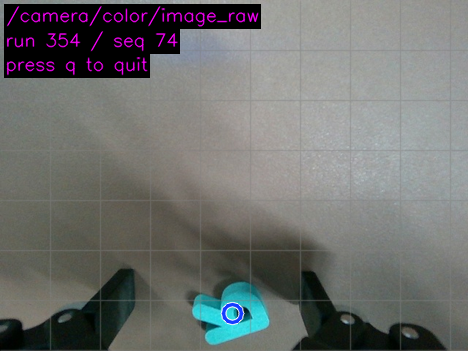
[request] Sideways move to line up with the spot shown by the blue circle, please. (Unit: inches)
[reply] About 0.3 inches to the right.
